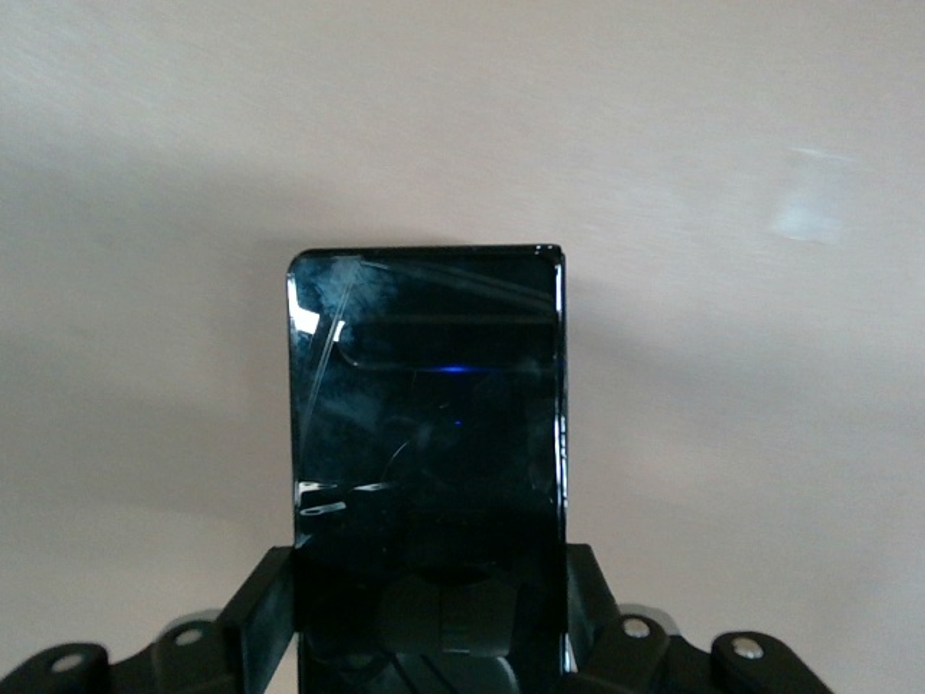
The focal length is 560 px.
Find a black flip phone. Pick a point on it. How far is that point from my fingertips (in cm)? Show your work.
Where the fingertips would meet: at (431, 565), depth ≈ 16.4 cm
Black flip phone: at (428, 350), depth ≈ 13.9 cm
Ahead = object depth - fingertip depth = 13.9 - 16.4 = -2.5 cm
Right of the fingertips ≈ 0.1 cm
Down from the fingertips ≈ -6.3 cm
Straight-line distance = √(ahead² + right² + down²) = √((-2.5)² + 0.1² + (-6.3)²) = 6.8 cm
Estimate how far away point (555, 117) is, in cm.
18.0
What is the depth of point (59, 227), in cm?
17.3
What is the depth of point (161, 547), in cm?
20.1
